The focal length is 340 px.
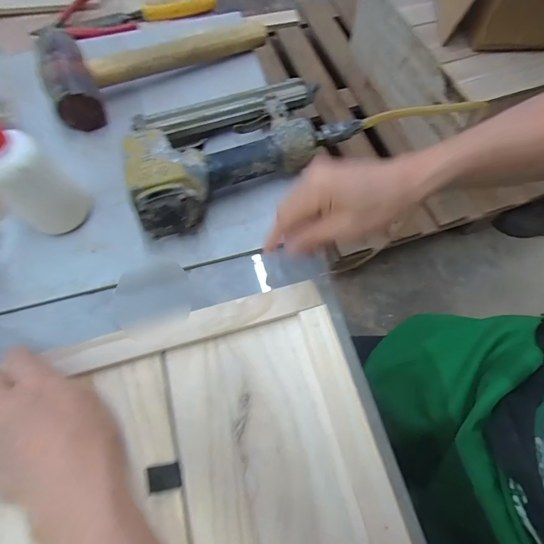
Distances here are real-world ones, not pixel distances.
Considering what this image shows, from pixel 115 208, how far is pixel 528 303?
1.117 metres

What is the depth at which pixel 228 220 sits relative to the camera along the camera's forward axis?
368 mm

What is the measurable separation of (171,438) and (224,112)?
13.57 inches

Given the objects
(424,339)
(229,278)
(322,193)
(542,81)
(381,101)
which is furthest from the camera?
(381,101)

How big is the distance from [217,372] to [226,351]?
1.9cm

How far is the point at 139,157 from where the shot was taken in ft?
1.051

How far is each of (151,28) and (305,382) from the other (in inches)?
21.60

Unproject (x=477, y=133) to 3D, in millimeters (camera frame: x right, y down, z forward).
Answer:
(173, -117, 285)

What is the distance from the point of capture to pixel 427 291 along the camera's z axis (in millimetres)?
1031

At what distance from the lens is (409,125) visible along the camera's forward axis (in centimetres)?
101.1

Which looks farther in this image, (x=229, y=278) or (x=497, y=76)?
(x=497, y=76)

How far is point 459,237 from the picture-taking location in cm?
107.9

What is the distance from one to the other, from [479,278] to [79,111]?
108.9 cm

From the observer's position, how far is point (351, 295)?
3.346 ft

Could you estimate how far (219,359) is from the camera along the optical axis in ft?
0.986

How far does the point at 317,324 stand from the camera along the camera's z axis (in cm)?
30.9

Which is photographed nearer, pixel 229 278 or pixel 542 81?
pixel 229 278

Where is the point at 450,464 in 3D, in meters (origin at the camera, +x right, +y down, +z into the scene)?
(0.190, 0.205, 0.358)

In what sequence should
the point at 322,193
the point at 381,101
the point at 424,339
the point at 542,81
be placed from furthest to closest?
1. the point at 381,101
2. the point at 542,81
3. the point at 424,339
4. the point at 322,193

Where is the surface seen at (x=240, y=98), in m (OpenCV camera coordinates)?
(-0.037, -0.207, 0.402)

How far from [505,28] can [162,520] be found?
3.656 ft

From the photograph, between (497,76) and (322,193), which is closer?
(322,193)

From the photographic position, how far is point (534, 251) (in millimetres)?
1037
